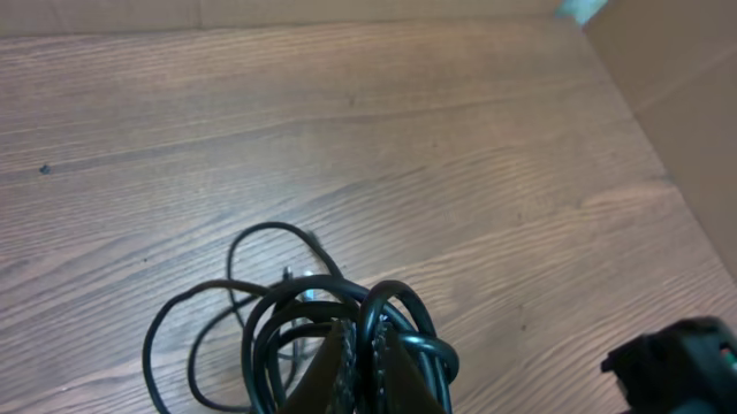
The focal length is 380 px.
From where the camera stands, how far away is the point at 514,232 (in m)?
0.53

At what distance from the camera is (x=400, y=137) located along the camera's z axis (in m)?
0.53

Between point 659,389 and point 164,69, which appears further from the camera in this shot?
point 164,69

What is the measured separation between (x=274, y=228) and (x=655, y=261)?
0.60 meters

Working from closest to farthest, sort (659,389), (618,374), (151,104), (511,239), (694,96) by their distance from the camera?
1. (659,389)
2. (618,374)
3. (151,104)
4. (511,239)
5. (694,96)

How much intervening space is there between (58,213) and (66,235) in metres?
0.02

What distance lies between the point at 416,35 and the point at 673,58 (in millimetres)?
458

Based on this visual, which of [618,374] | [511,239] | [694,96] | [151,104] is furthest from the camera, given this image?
[694,96]

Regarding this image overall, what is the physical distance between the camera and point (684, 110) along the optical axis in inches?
25.61

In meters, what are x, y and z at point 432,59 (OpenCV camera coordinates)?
(0.101, -0.238, 0.600)

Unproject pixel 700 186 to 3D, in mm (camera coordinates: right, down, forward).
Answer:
(585, -36, 655)

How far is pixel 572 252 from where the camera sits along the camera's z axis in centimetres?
55.3

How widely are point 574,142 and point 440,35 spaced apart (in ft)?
0.96

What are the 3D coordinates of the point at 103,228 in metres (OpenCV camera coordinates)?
(-0.267, 0.021, 0.371)

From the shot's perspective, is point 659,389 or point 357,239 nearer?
point 659,389

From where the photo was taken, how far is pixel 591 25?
0.76 metres

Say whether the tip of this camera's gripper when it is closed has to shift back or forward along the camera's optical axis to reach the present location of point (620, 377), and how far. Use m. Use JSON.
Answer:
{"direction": "forward", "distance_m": 0.076}

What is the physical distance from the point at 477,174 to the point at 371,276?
22.7 cm

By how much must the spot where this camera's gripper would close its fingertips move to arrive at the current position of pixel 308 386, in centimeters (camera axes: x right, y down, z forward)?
(-0.9, -0.4, -3.4)

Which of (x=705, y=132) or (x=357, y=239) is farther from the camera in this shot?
(x=705, y=132)

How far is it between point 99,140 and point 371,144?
312 millimetres

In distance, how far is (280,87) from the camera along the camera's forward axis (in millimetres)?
492

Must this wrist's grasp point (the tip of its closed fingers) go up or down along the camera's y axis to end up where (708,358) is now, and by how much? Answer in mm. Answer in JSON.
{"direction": "down", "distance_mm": 22}

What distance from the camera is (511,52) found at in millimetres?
669

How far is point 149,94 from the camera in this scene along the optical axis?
0.43 metres

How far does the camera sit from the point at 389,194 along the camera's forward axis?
48.8 centimetres

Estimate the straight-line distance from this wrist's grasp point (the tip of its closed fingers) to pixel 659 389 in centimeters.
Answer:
13.4
